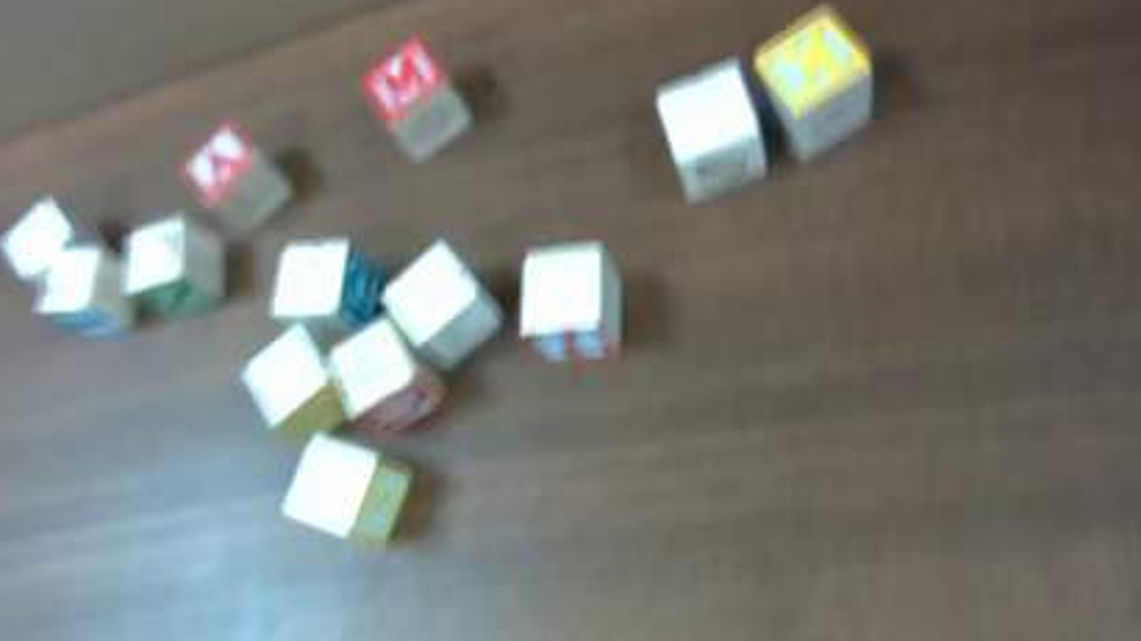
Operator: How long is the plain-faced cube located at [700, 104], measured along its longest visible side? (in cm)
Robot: 4.3
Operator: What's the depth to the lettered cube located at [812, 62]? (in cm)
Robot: 31.2
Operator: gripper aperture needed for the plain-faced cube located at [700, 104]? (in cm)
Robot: 3.0
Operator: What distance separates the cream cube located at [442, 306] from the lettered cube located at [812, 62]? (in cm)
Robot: 15.6
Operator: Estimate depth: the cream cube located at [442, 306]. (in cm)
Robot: 33.8
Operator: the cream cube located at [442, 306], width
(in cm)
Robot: 4.0
